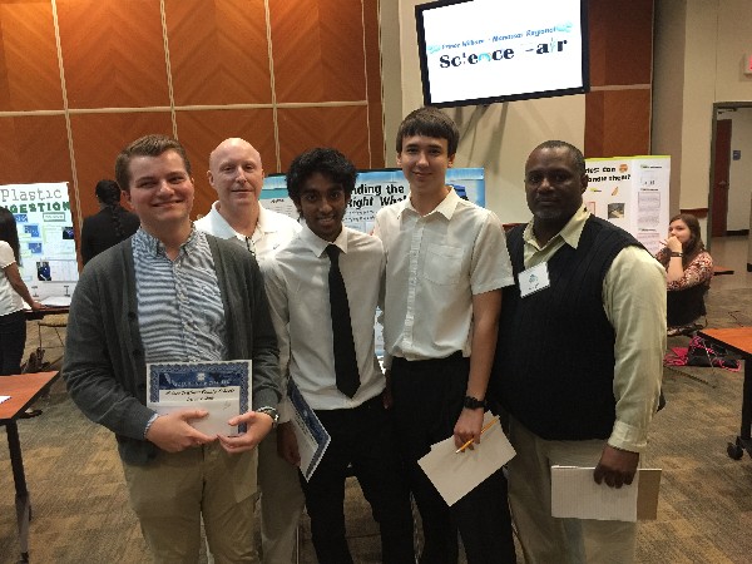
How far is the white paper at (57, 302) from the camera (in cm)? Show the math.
Edge pixels: (40, 302), (71, 302)
Physical size ≈ 25.4 cm
Size in pixels = 71 − 40 = 31 px
Focal length ≈ 600 px
Distance from the camera = focal length × physical size / size in pixels = 600 × 25.4 / 31 = 491.6 cm
